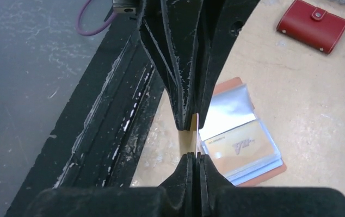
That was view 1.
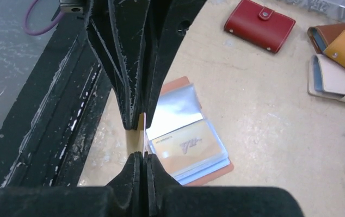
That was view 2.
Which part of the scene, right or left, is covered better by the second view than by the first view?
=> right
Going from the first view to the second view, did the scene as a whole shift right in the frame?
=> no
